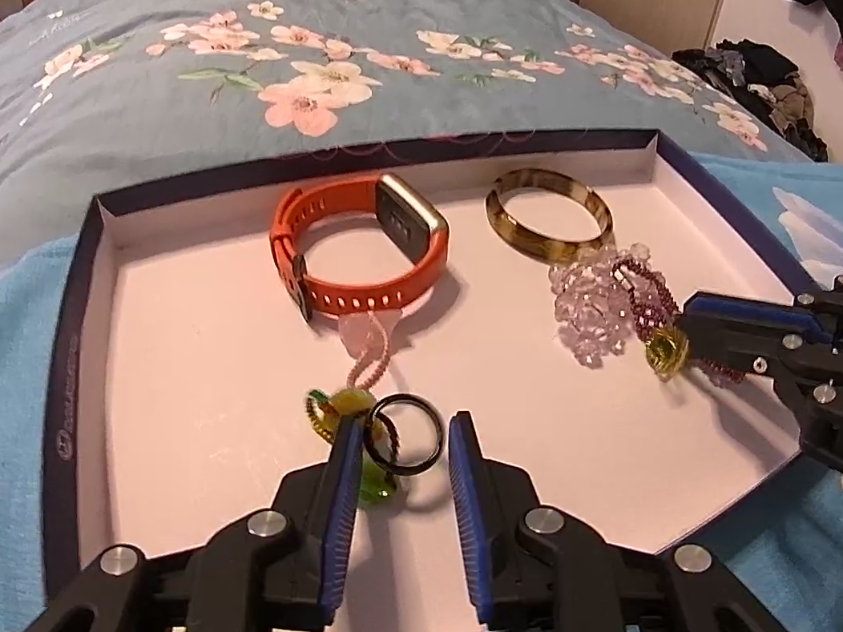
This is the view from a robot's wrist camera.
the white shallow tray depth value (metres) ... 0.16
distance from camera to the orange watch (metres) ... 0.19
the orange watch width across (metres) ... 0.06
